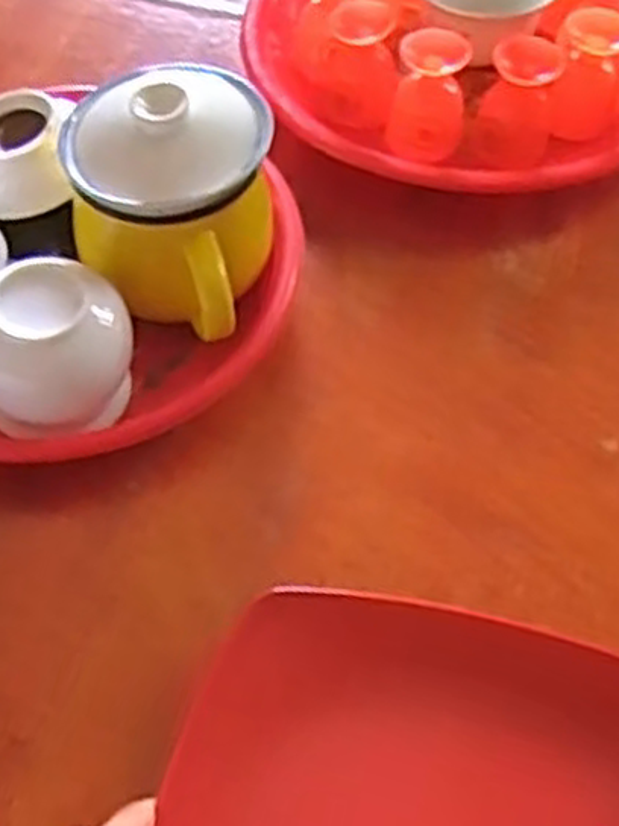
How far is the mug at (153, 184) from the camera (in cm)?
50.0
